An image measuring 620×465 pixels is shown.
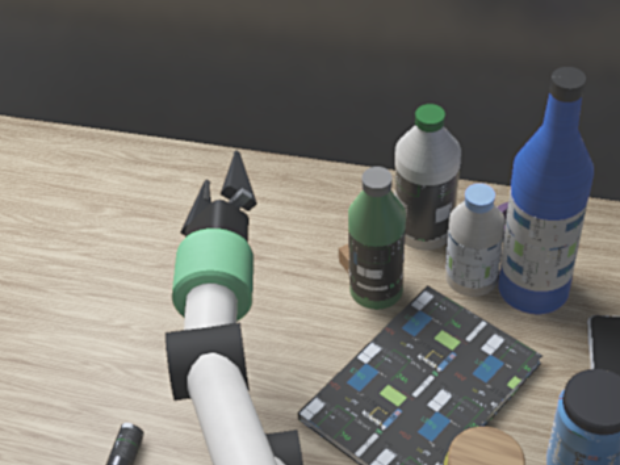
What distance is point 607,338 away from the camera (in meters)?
1.213

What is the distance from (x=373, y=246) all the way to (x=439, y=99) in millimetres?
357

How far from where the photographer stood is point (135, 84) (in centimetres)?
157.9

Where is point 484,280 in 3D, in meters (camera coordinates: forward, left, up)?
(1.247, -0.188, -0.052)

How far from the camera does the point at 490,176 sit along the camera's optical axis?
1549 millimetres

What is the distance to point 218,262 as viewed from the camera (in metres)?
0.994

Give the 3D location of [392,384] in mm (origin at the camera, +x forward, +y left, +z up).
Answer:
(1176, -84, -156)

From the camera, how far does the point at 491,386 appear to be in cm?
117.0

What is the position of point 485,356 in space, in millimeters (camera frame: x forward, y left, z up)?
(1195, -181, -129)

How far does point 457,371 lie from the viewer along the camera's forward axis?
1.184 m

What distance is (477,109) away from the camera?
146.7 cm

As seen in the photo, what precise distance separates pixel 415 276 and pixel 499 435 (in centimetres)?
32.5

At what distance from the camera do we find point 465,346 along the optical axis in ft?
3.953

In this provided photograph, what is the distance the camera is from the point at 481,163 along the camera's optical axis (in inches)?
60.45
